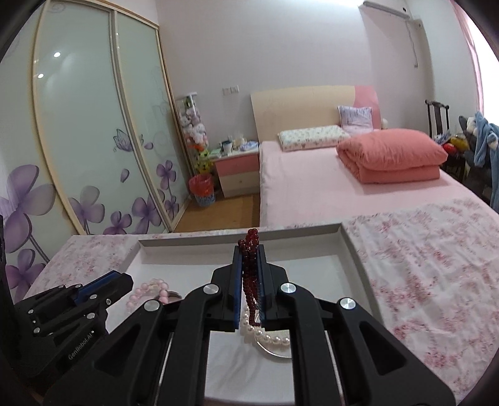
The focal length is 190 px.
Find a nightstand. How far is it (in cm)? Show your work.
Position in the image: (238, 169)
Opposite edges: (235, 151), (242, 194)
Apparent size = √((242 - 235)² + (194 - 151)²) = 44 px
Real size ≈ 46.7 cm
Distance from the camera = focal length × real size / apparent size = 190 × 46.7 / 44 = 201.7 cm
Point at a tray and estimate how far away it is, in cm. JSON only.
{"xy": [319, 259], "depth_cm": 23.7}
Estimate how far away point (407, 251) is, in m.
0.200
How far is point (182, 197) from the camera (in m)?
2.054
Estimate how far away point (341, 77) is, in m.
1.664
